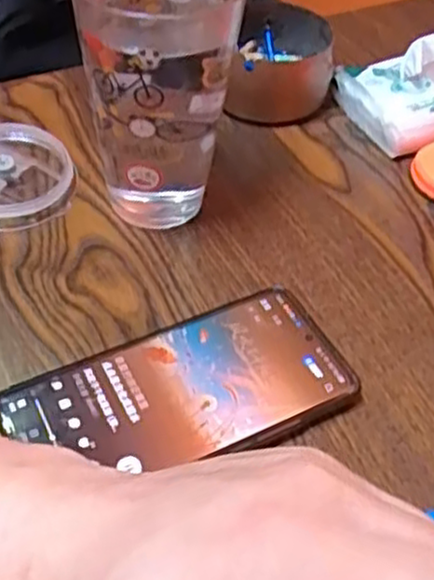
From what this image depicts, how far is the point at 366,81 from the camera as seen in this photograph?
20.19 inches

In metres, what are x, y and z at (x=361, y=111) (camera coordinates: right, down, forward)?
(0.100, -0.124, 0.514)

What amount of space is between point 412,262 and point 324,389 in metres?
0.119

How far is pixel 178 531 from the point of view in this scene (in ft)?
0.584

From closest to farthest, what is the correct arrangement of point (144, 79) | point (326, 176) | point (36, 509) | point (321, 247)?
1. point (36, 509)
2. point (144, 79)
3. point (321, 247)
4. point (326, 176)

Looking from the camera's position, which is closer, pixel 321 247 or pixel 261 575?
pixel 261 575

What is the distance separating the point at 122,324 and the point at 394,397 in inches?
5.67

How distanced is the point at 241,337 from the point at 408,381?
87 mm

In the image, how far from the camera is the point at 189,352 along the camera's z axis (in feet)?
1.202

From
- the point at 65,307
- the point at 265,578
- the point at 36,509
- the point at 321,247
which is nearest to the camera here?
the point at 265,578

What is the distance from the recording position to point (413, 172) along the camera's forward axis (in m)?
0.490

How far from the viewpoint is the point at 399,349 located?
395 mm

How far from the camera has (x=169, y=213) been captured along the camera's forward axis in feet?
1.458

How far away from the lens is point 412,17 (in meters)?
0.633

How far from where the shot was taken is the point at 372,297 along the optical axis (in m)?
0.417

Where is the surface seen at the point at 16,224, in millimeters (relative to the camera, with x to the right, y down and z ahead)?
(-119, -39, 430)

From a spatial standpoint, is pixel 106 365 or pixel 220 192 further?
pixel 220 192

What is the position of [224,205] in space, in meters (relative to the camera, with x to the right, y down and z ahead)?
(0.005, -0.053, 0.458)

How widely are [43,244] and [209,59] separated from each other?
0.142 meters

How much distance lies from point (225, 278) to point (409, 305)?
10.2cm

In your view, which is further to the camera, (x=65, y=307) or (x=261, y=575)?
(x=65, y=307)

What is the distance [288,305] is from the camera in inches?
15.46

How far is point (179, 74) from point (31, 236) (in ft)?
0.464
